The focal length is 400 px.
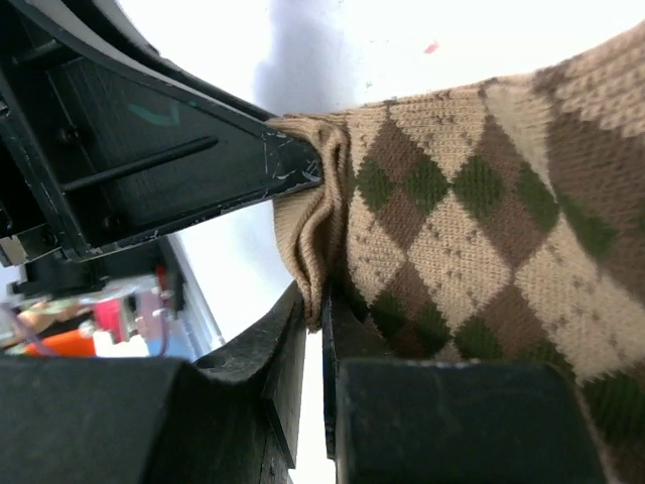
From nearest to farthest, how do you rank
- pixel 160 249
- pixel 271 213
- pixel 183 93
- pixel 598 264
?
pixel 598 264 → pixel 183 93 → pixel 271 213 → pixel 160 249

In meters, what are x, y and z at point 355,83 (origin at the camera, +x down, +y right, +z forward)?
(-0.052, 0.008, 0.132)

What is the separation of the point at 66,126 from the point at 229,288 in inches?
7.38

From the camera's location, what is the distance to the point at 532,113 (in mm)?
73

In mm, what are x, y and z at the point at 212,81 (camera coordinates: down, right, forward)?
(-102, -76, 252)

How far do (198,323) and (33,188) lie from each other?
0.297 m

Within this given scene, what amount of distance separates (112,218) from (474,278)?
0.114 meters

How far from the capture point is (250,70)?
20.1 cm

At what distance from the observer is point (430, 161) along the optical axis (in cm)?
9.6

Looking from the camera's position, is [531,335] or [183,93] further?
[183,93]

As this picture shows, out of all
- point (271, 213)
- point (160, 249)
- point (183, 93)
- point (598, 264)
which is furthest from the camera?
point (160, 249)

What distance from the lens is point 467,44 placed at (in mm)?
94

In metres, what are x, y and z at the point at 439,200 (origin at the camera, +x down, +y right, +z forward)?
(-0.010, 0.026, 0.096)

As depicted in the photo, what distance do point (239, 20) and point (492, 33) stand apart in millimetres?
157

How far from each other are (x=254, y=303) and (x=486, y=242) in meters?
0.186

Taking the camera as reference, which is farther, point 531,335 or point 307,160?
point 307,160

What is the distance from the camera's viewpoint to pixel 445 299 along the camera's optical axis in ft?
0.327

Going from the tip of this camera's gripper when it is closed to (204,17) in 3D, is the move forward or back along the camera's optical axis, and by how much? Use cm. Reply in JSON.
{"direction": "forward", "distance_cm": 9.9}

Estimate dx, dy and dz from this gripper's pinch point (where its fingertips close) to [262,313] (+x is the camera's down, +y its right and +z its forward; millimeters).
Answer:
(26, -36, 93)

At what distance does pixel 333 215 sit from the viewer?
12.6 centimetres

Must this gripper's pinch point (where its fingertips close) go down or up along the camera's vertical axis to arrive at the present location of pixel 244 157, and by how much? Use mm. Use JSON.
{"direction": "up", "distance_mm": 44}

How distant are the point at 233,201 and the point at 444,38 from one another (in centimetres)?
7.7

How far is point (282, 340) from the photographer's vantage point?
93 mm

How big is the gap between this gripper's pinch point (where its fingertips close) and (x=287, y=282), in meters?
0.055

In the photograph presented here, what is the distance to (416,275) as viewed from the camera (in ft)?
0.345

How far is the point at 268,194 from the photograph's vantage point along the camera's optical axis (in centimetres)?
12.7

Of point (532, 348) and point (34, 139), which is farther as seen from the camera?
point (34, 139)
